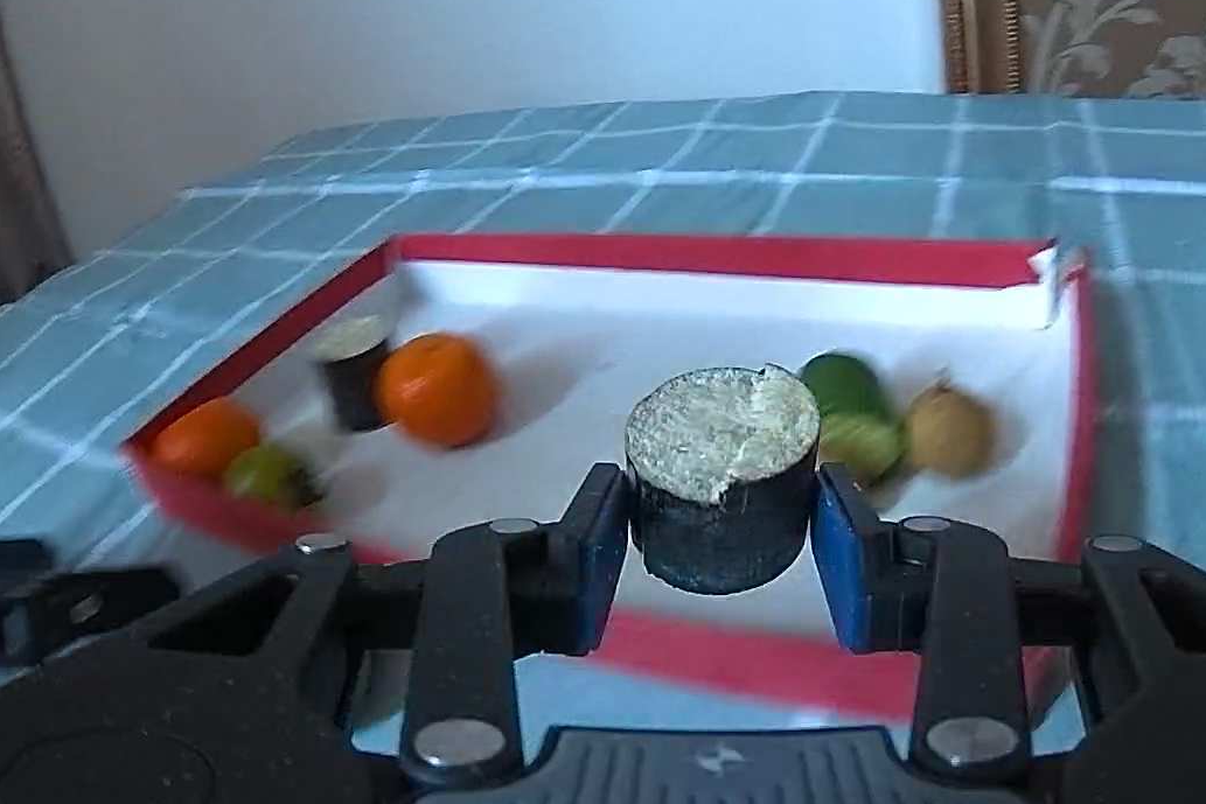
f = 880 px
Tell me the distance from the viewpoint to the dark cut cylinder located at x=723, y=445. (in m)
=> The depth is 0.131 metres.
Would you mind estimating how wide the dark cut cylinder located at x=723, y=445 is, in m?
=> 0.027 metres, roughly.
